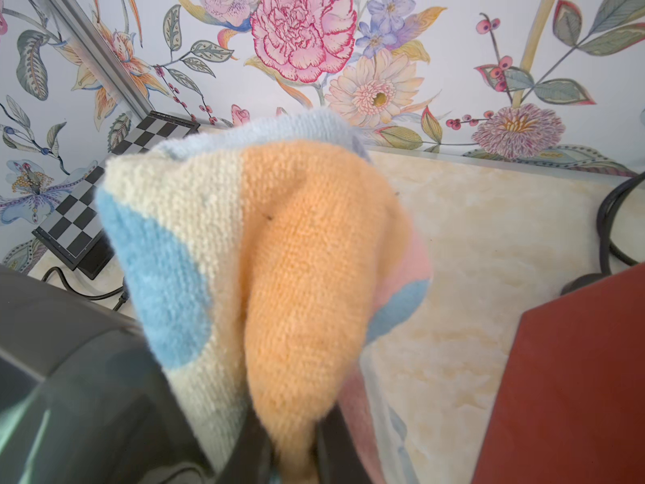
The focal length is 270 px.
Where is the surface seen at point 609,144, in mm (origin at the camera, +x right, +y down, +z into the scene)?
(338, -109, 365)

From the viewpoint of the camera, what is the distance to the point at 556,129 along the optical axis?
36.7 cm

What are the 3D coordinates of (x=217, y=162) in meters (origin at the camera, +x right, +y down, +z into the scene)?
(-0.025, -0.018, 0.061)

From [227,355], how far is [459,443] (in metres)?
0.29

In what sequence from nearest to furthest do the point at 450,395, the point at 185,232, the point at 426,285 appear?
1. the point at 185,232
2. the point at 426,285
3. the point at 450,395

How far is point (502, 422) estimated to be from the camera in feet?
0.84

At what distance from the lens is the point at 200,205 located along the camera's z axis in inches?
2.31

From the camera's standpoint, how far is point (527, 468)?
20.9 centimetres

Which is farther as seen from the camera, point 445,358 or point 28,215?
point 28,215

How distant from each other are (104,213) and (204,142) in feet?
0.09

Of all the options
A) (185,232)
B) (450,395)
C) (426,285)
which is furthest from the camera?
(450,395)

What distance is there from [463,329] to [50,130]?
2.383ft

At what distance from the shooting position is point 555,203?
36.2 centimetres

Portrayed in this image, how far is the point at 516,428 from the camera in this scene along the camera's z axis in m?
0.24

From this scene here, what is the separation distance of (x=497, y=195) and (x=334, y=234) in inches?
15.20

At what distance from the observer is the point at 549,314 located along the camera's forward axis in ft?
0.88

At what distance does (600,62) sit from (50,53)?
2.565 ft

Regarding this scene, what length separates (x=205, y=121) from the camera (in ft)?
1.83

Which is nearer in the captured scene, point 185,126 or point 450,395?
point 450,395

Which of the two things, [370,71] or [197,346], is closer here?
[197,346]

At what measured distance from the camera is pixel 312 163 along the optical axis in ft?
0.21

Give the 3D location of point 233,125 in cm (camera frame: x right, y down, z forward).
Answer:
(-18.9, -22.9, 54.1)

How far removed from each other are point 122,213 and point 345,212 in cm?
5.1
